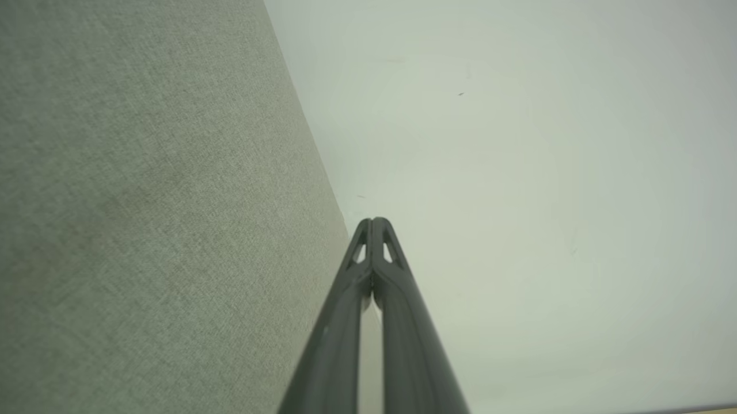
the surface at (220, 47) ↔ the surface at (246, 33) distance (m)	0.070
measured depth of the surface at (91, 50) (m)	0.128
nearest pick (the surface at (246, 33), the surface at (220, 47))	surface at (220, 47)
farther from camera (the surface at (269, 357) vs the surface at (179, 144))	surface at (269, 357)
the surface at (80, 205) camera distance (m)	0.117
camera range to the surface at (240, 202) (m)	0.221
